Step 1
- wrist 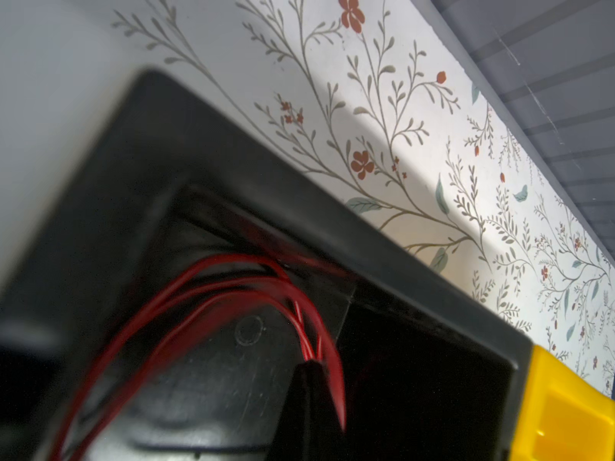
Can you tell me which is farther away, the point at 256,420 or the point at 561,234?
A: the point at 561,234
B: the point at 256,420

A: the point at 561,234

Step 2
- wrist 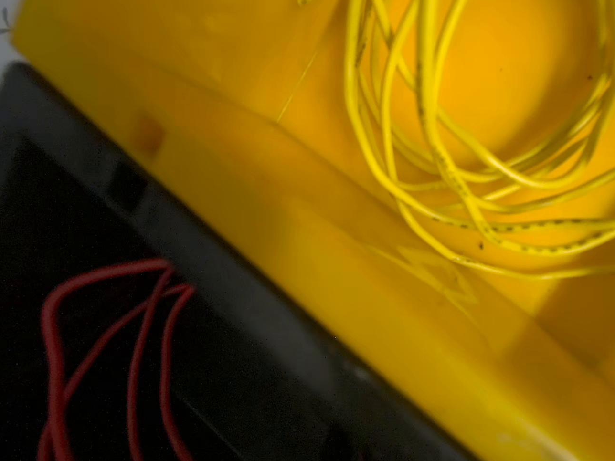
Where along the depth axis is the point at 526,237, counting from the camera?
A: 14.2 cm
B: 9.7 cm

B: 9.7 cm

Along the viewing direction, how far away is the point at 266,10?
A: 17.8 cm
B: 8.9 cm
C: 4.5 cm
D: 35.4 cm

B: 8.9 cm

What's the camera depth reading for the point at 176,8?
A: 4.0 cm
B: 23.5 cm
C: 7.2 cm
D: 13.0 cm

C: 7.2 cm

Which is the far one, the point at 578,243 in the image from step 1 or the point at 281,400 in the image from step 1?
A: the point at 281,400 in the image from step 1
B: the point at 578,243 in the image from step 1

B: the point at 578,243 in the image from step 1

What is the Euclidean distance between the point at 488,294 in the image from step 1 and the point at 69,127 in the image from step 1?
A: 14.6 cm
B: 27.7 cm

B: 27.7 cm

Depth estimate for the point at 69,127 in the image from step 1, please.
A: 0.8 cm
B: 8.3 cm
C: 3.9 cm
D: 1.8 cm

B: 8.3 cm

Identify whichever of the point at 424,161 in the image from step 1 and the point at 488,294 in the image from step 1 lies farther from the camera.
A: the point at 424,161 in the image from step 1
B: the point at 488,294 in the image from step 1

B: the point at 488,294 in the image from step 1

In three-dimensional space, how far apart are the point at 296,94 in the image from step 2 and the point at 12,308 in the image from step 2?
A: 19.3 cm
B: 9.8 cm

B: 9.8 cm

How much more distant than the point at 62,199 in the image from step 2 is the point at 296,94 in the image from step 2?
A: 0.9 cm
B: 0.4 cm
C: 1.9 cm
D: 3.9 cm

D: 3.9 cm

